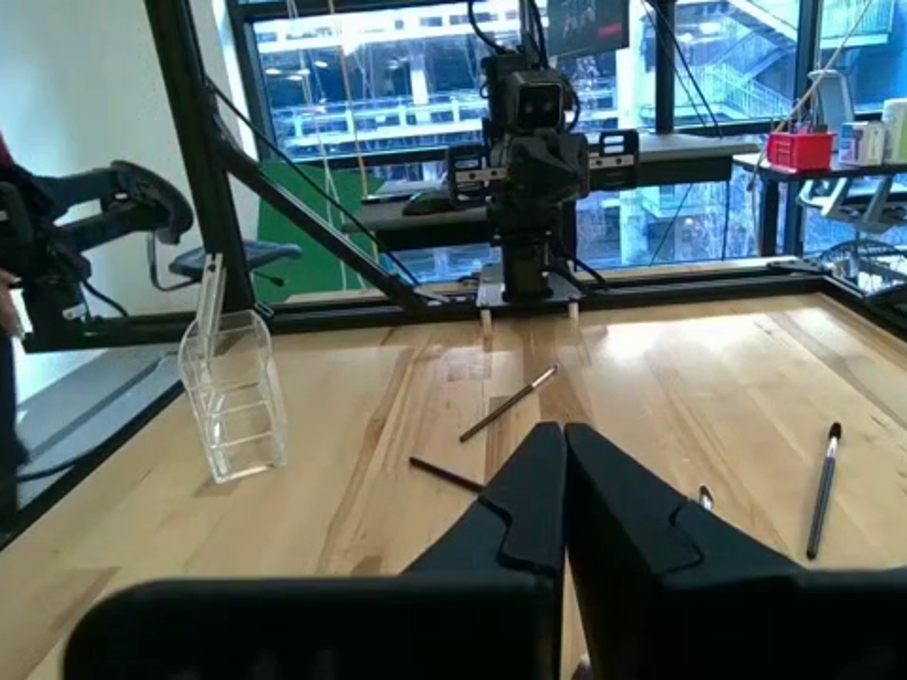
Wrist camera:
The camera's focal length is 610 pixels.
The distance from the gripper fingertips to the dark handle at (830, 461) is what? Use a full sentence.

The distance separating the dark handle at (830, 461) from the fingertips is 37.0 cm.

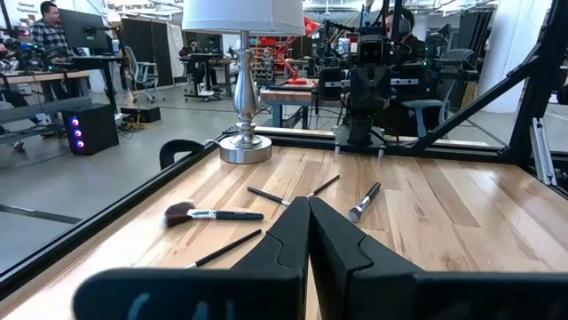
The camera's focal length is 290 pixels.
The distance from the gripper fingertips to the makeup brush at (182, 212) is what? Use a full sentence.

The distance separating the makeup brush at (182, 212) from the fingertips is 34.3 cm.

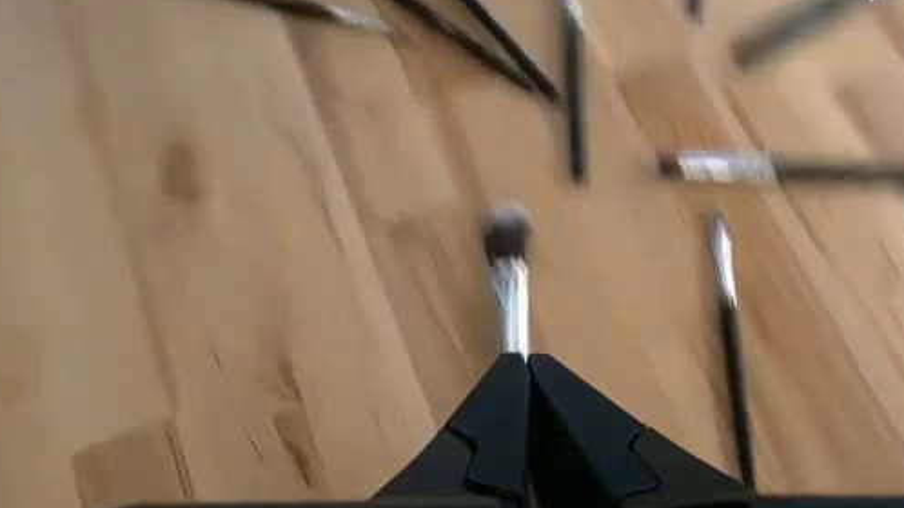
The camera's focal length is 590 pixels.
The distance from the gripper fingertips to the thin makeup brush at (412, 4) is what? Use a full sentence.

The distance separating the thin makeup brush at (412, 4) from the fingertips is 23.1 cm.

